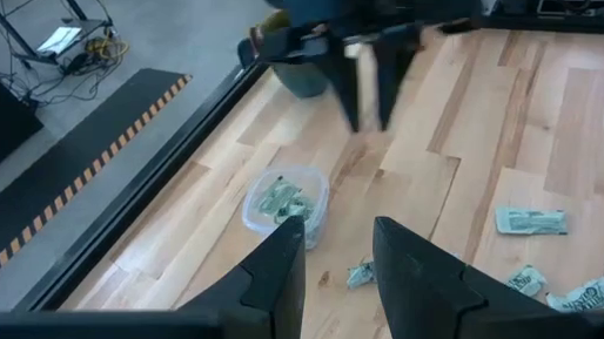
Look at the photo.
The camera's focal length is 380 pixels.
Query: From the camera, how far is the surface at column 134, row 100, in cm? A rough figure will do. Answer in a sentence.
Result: The surface at column 134, row 100 is at a depth of 238 cm.
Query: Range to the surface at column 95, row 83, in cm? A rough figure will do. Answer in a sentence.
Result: Relative to the camera, the surface at column 95, row 83 sits at a depth of 269 cm.
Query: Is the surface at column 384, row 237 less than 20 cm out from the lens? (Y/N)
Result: Y.
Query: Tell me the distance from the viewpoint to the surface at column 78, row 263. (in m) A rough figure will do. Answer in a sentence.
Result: The distance from the camera to the surface at column 78, row 263 is 0.46 m.
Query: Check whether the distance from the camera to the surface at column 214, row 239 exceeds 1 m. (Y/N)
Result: N.
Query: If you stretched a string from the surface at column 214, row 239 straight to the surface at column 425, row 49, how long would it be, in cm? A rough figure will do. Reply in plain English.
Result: Straight-line distance, the surface at column 214, row 239 to the surface at column 425, row 49: 43 cm.
